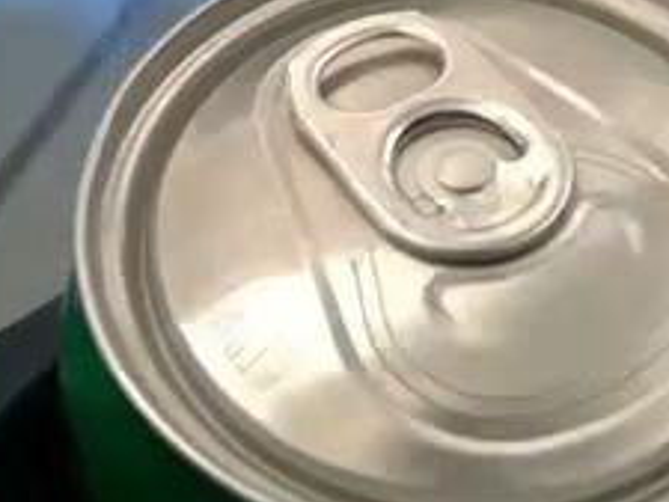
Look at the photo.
Estimate the distance between the camera and the spot at (408,158). I need it in metres.
0.077 m

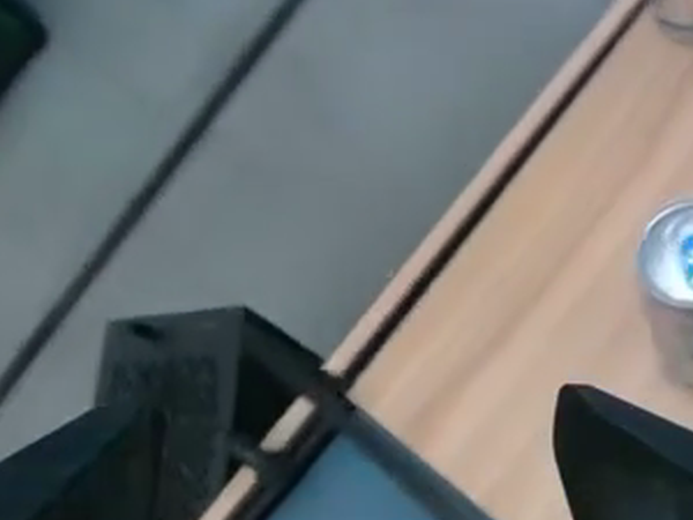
Estimate the distance between the camera and the spot at (398,31). I need it in metres.
1.615 m

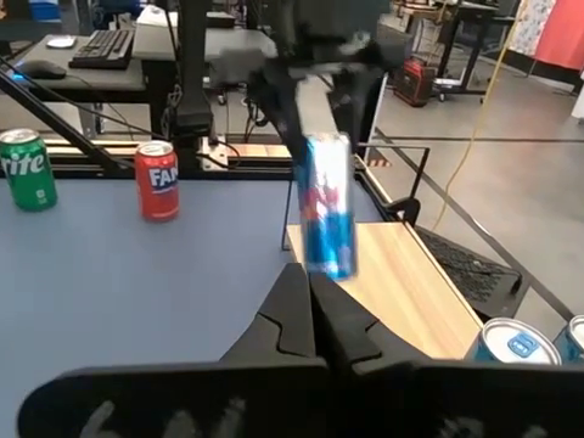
Estimate the distance between the camera and the spot at (51,195). I need it in metres.
0.639 m

